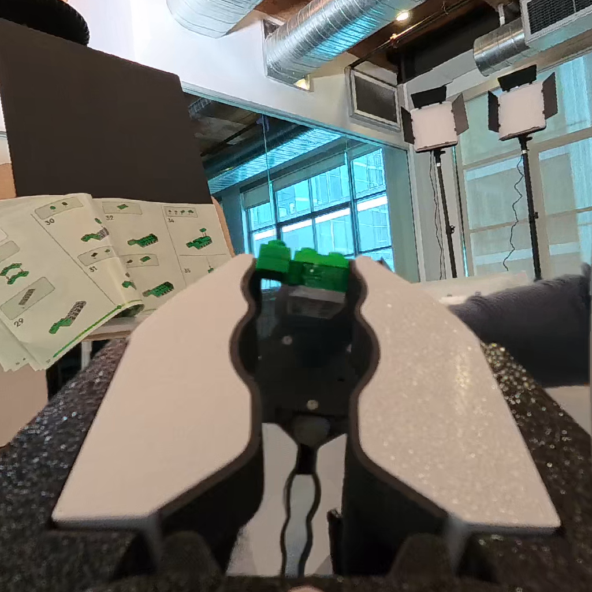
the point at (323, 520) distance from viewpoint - 26 cm.
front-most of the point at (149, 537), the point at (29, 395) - The point at (149, 537).
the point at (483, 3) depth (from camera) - 411 cm.
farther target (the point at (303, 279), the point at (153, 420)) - The point at (303, 279).
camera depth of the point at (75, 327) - 50 cm.
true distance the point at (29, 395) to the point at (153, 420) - 415 cm.
